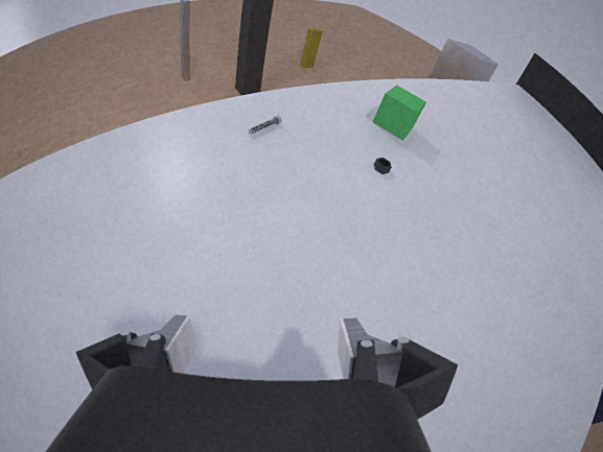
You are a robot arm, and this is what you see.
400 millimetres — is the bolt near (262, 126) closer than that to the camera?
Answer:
yes
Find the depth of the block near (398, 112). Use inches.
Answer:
12.1 inches
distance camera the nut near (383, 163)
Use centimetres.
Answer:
28.9 centimetres
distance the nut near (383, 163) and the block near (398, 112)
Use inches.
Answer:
3.1 inches
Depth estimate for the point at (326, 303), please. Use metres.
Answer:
0.194 metres
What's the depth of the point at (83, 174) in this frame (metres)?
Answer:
0.209 metres
